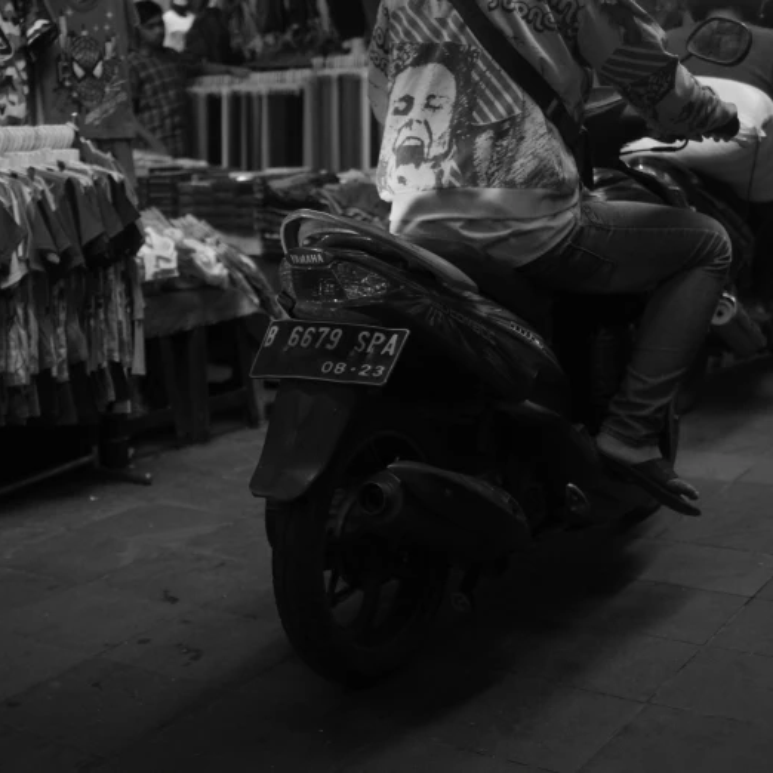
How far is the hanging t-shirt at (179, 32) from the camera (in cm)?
840.6
